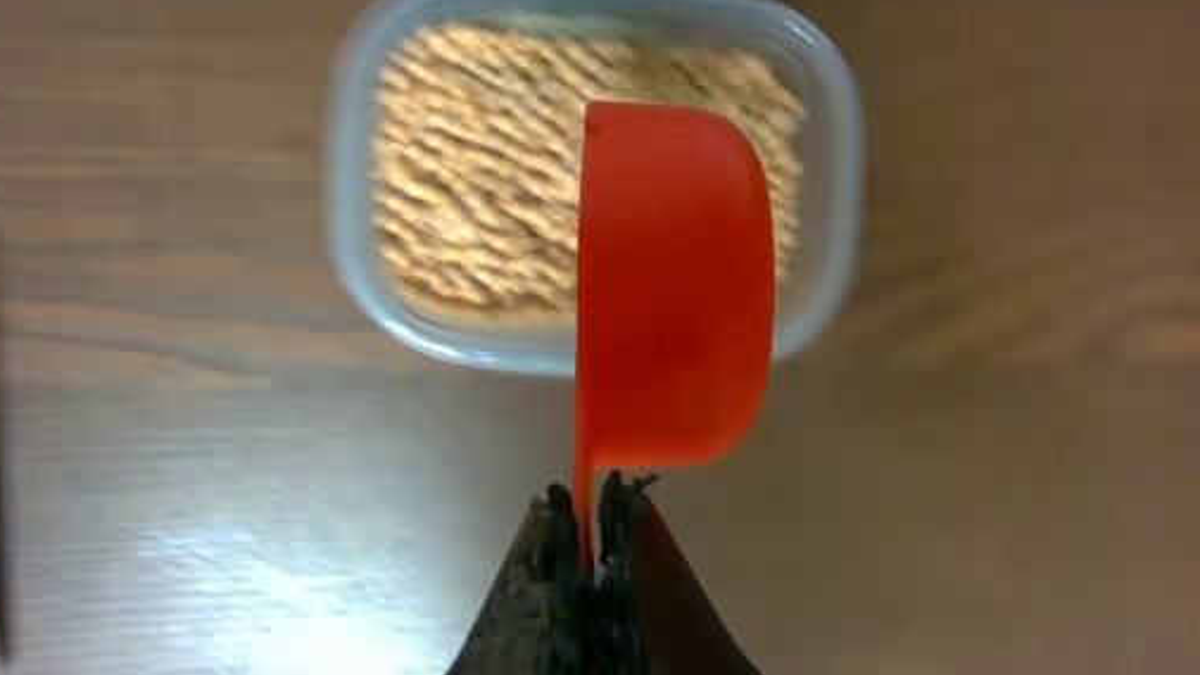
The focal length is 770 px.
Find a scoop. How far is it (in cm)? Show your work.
Location: (678, 250)
Endpoints: (579, 319), (771, 322)
Size in pixels = √((771 − 579)² + (322 − 319)²) = 192 px
Actual size ≈ 2.6 cm
Depth = focal length × actual size ÷ size in pixels = 770 × 2.6 ÷ 192 = 10.4 cm
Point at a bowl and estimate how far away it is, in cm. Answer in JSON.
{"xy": [666, 10], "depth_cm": 23.6}
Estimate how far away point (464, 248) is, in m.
0.244
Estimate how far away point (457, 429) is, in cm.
30.8
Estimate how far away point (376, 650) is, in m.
0.312
